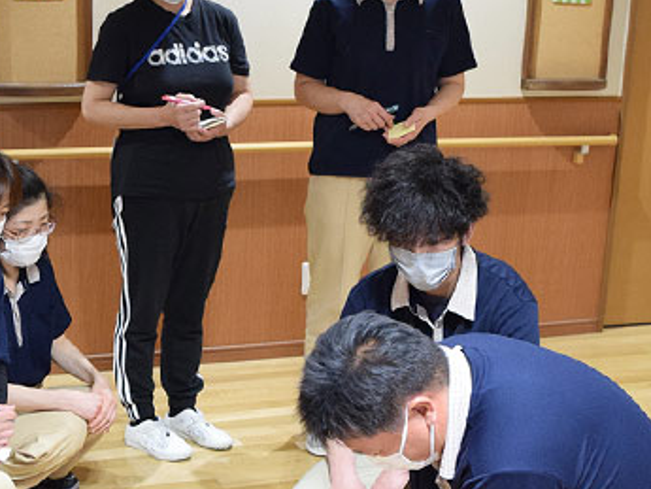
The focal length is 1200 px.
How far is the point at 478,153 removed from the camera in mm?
4601

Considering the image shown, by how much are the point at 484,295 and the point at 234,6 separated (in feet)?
6.40

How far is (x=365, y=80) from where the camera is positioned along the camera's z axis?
356 cm

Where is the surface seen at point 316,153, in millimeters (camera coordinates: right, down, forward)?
(-30, -269, 3643)

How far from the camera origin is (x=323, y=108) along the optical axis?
11.6ft

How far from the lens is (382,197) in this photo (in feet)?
7.97

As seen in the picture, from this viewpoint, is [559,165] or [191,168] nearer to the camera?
[191,168]

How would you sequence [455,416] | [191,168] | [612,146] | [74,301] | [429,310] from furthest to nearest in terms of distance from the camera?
1. [612,146]
2. [74,301]
3. [191,168]
4. [429,310]
5. [455,416]

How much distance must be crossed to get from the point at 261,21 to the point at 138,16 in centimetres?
90

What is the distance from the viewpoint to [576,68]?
4713mm

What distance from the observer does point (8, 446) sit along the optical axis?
2.65 metres

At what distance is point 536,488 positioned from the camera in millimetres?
1724

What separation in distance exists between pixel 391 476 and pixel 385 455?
2.36 ft

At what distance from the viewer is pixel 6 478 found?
8.41 ft

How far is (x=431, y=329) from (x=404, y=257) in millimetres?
205

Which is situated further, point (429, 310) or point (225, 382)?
point (225, 382)

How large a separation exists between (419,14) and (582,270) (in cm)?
172

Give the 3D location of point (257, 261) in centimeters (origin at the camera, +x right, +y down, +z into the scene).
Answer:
(-25, 6, 434)

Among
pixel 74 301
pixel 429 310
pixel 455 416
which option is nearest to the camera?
pixel 455 416

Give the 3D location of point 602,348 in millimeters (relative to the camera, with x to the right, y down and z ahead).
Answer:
(1071, 405, 4731)

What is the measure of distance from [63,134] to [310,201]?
0.90m

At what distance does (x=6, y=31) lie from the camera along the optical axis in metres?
3.83

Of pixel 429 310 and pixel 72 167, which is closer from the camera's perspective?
pixel 429 310
